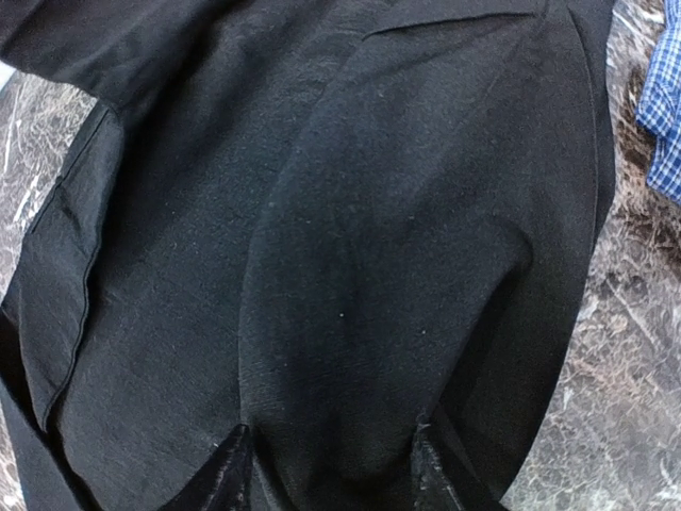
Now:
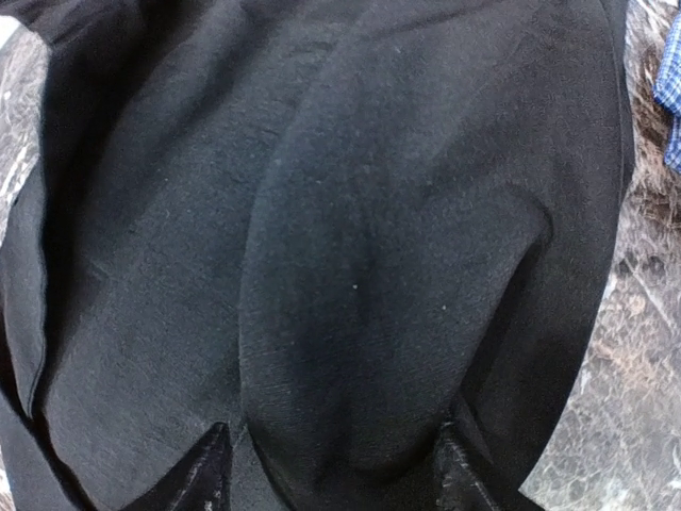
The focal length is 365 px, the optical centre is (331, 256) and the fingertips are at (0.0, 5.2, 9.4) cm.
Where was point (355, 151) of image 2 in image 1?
[342, 192]
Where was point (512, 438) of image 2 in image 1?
[494, 451]
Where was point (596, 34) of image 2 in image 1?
[572, 65]
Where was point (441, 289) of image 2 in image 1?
[421, 315]
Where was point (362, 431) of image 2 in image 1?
[349, 445]
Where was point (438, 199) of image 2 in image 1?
[421, 232]
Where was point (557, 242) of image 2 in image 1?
[536, 267]
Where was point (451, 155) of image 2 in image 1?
[432, 191]
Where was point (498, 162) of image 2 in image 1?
[478, 195]
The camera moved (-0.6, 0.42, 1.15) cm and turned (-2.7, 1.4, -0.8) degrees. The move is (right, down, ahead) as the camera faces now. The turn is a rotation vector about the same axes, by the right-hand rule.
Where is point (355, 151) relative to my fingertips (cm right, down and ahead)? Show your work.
In image 1: (342, 192)
Lens distortion: small
Corrected for the turn = (342, 192) rotated by (2.7, -1.4, 0.8) degrees = (334, 174)
Disparity in y = 174 - 151 = 23 px
Pixels from centre = 174 - 256 = -82 px
Depth = (focal length × move down - pixels from centre × move ahead) / disparity = (365 × 0.42 - (-82) × 1.15) / 23 = (153.3 - (-94.3)) / 23 = 247.6 / 23 = 10.8 cm
Right of the camera ≈ 0.8 cm
Down from the camera ≈ -3.2 cm
From the fingertips = (right, down, depth) - fingertips = (0.8, -3.2, 10.8) - (0.0, 5.2, 9.4) = (0.8, -8.4, 1.4) cm
Is that point where the fingertips would close? no
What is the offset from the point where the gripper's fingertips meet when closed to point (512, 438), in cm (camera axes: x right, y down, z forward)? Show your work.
In image 1: (494, 451)
Lens distortion: too large to triangulate
Depth by eye ≈ 10.0 cm
Right of the camera ≈ 6.0 cm
Down from the camera ≈ 6.0 cm
From the fingertips = (right, down, depth) - fingertips = (6.0, 6.0, 10.0) - (0.0, 5.2, 9.4) = (6.0, 0.8, 0.6) cm
Is that point where the fingertips would close? no
